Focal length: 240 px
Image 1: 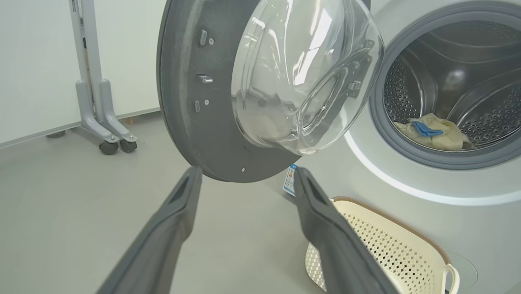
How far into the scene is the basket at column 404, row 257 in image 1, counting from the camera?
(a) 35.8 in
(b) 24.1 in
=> (b)
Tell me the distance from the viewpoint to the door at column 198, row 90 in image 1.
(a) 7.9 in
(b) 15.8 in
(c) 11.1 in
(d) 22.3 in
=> (c)
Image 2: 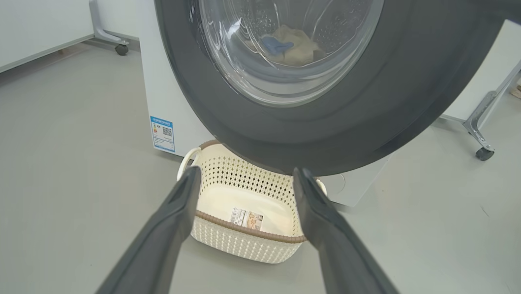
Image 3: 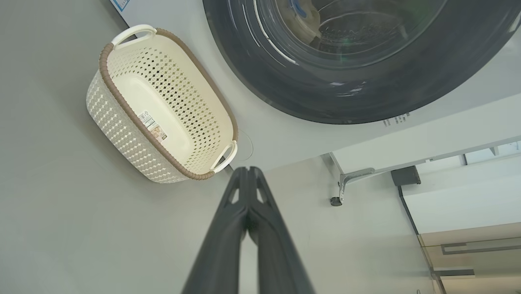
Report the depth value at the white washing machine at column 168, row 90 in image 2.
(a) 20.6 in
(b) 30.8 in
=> (a)
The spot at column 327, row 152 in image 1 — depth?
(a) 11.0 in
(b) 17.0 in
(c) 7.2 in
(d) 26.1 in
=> (d)
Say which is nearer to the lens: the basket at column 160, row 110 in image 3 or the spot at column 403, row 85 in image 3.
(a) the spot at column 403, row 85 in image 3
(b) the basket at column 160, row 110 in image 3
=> (a)
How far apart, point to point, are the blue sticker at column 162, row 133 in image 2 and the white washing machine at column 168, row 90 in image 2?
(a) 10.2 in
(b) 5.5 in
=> (b)
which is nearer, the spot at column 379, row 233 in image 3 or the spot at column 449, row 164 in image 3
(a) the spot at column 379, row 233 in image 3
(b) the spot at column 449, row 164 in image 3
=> (a)
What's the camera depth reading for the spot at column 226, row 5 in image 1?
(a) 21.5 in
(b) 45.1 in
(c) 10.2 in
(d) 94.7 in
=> (c)
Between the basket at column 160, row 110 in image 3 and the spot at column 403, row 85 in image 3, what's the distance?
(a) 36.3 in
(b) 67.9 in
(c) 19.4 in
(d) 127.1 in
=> (c)
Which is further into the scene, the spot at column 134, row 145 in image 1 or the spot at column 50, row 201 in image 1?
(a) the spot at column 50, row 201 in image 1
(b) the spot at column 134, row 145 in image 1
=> (b)
